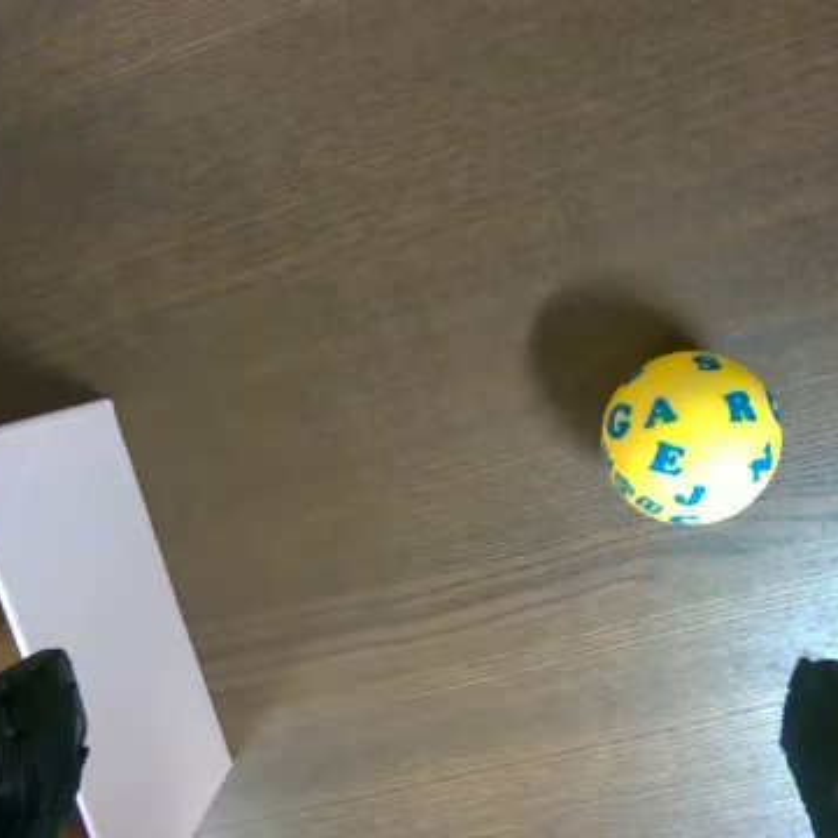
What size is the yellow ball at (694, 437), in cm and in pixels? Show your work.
True size ~ 6.4 cm
Opposite edges: (601, 437), (783, 437)
Size in the image = 783 - 601 = 182 px
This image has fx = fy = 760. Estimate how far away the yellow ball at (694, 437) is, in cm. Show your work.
Distance from the camera = focal length * true size / size in the image = 760 * 6.4 / 182 = 26.7 cm
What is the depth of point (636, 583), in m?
0.336
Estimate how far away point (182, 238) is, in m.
0.326
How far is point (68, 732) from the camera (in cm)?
9.2
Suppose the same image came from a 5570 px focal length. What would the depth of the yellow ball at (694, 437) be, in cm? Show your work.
Distance from the camera = focal length * true size / size in the image = 5570 * 6.4 / 182 = 195.9 cm
